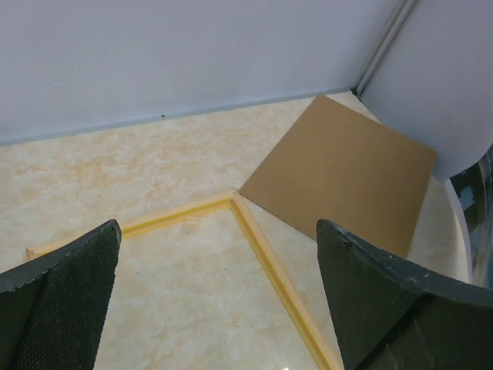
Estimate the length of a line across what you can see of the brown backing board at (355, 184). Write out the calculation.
Physical size ≈ 30.5 cm
Endpoints: (276, 145), (418, 216)
Size in the image = √((418 − 276)² + (216 − 145)²) = 159 px
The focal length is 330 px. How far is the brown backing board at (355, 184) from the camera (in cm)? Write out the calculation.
Distance from the camera = focal length × physical size ÷ size in the image = 330 × 30.5 ÷ 159 = 63.3 cm
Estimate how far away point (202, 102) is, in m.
0.735
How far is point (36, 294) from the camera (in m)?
0.079
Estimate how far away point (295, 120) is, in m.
0.758
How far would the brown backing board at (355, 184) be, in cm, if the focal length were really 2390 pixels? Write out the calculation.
Distance from the camera = focal length × physical size ÷ size in the image = 2390 × 30.5 ÷ 159 = 458.5 cm
